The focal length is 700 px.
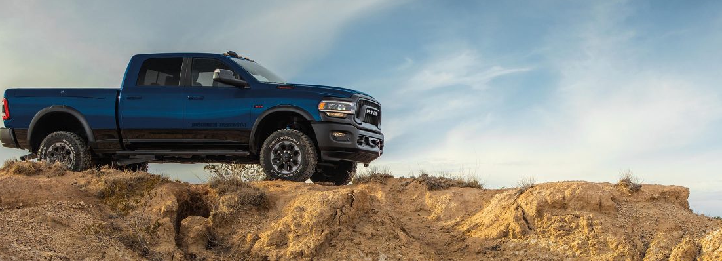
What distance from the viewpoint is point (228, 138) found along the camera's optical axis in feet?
38.0

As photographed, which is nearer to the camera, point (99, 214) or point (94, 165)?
point (99, 214)

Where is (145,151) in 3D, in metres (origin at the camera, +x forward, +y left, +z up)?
(12.01, 3.74, -0.37)

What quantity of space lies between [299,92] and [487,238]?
3.78m

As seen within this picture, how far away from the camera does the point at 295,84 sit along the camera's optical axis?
38.2ft

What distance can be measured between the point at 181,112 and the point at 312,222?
3.37 m

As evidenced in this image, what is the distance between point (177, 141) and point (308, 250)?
363cm

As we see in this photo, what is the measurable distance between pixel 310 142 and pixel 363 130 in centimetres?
94

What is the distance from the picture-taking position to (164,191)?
1070cm

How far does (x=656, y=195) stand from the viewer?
35.1 ft

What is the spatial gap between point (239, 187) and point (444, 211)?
332 centimetres

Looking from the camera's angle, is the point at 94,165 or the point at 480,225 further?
the point at 94,165

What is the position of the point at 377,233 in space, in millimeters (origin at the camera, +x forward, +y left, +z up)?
(10043, -236, -1476)

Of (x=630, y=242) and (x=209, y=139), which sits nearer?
(x=630, y=242)

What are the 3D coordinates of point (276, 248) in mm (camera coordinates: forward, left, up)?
(9664, 1177, -1630)

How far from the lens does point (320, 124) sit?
11.3 m

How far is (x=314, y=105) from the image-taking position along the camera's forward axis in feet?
37.2

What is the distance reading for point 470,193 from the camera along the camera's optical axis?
1182 centimetres

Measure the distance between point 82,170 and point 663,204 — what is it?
376 inches

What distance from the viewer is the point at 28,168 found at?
11.6 meters

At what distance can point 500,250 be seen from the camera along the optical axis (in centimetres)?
994
